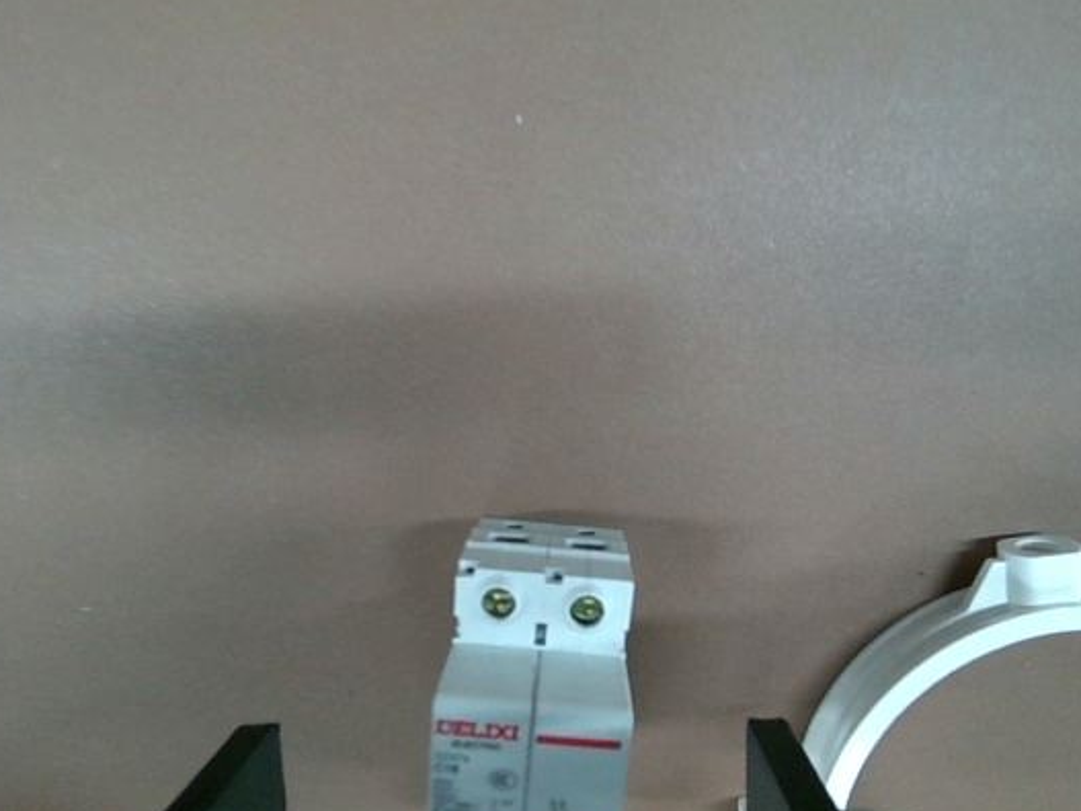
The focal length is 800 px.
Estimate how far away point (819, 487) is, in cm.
19.8
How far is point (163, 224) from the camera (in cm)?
18.8
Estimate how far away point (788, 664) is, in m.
0.207
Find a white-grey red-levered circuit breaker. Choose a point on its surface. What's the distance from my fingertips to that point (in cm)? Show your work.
Where the fingertips would meet: pixel (514, 736), depth ≈ 16.4 cm
White-grey red-levered circuit breaker: pixel (536, 742), depth ≈ 14.4 cm
Ahead = object depth - fingertip depth = 14.4 - 16.4 = -2.0 cm
Right of the fingertips ≈ 0.5 cm
Down from the fingertips ≈ -0.6 cm
Total distance = sqrt(ahead^2 + right^2 + down^2) = sqrt((-2.0)^2 + 0.5^2 + (-0.6)^2) = 2.1 cm
